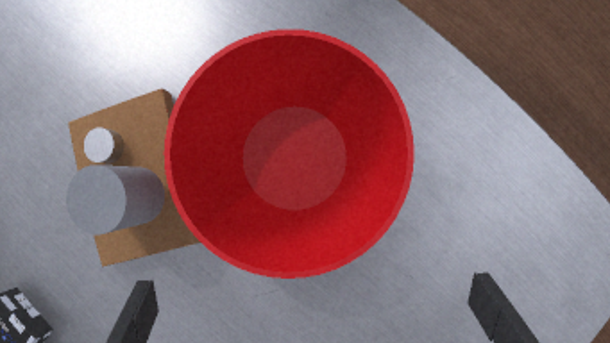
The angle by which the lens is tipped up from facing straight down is 2 degrees.
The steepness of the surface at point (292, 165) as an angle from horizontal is 0 degrees.
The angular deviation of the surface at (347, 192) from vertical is 36 degrees.
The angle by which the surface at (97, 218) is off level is 0 degrees.
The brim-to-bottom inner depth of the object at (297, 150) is 0.073 m.
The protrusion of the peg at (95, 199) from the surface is 0.066 m.
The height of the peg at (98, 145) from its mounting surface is 0.018 m.
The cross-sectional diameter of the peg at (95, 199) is 0.041 m.
